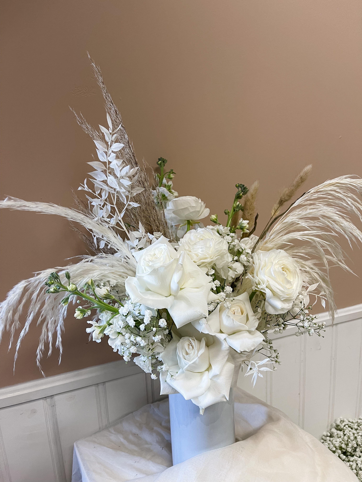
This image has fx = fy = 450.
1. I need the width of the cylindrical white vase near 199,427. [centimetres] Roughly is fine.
10 centimetres
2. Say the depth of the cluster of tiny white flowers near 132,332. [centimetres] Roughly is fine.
66 centimetres
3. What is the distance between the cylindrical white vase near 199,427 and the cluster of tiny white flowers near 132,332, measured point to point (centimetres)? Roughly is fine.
20 centimetres
